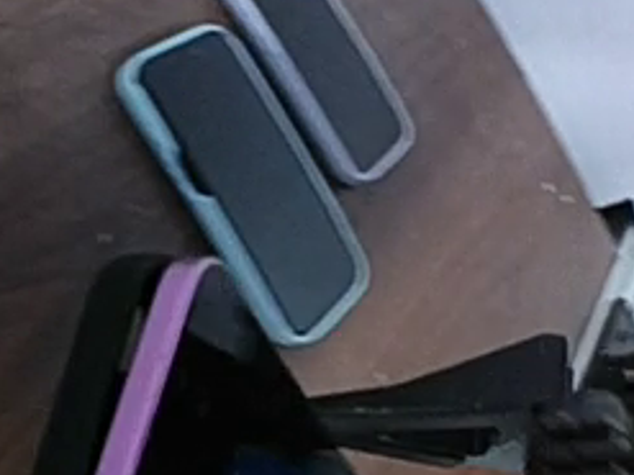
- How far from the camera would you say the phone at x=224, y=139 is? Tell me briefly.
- Looks like 390 mm.
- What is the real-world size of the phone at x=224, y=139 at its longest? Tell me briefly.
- Estimated 155 mm.
